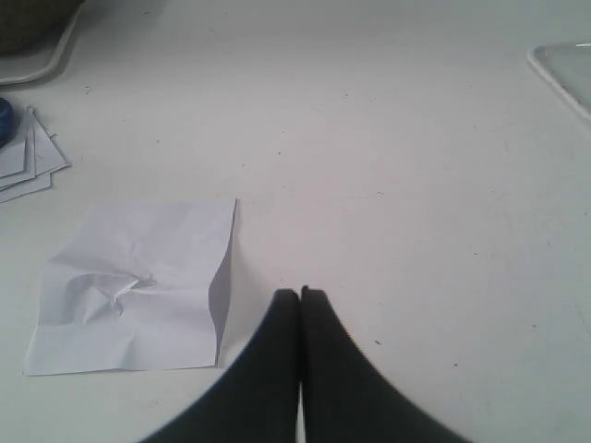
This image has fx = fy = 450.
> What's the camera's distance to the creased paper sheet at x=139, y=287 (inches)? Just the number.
10.6
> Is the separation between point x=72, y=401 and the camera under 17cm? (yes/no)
no
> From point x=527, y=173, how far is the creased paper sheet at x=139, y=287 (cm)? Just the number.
29.0
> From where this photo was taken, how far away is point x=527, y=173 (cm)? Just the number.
35.0
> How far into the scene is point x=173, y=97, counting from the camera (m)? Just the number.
0.436
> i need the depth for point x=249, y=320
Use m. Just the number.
0.261
